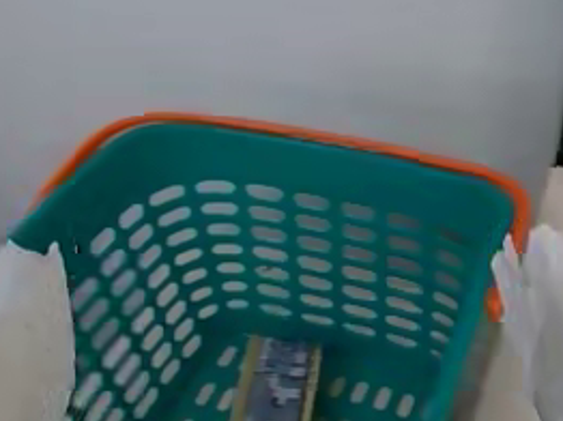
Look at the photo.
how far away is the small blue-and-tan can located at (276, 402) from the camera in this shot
Looks like 55.2 cm.
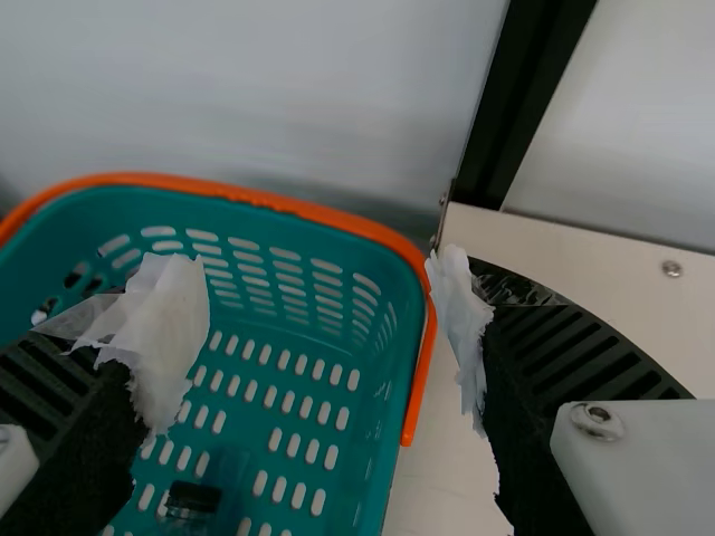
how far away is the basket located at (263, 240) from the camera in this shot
Looks like 30.5 cm.
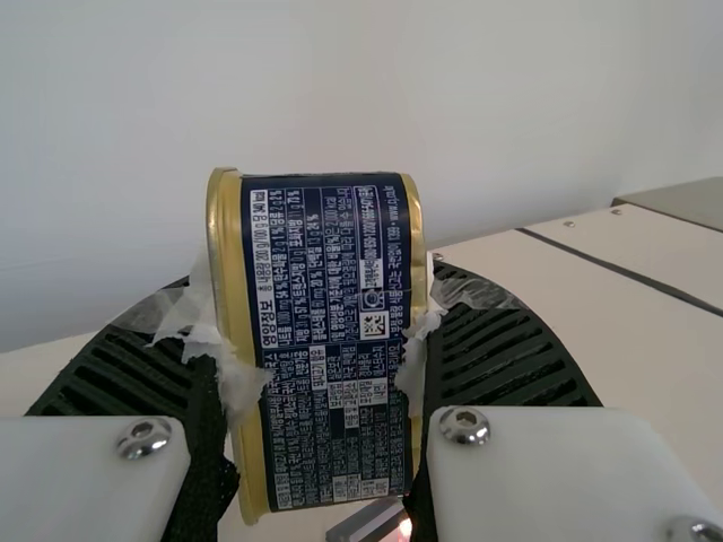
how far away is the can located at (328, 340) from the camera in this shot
Looks like 10.0 cm.
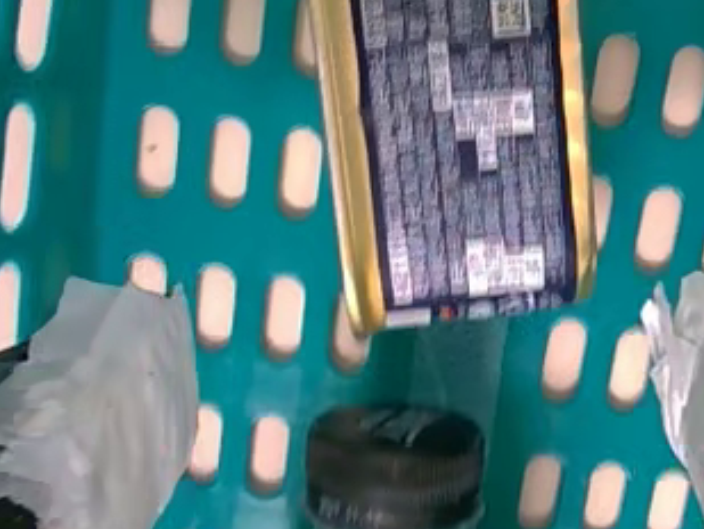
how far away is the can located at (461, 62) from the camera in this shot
Looks like 16.8 cm.
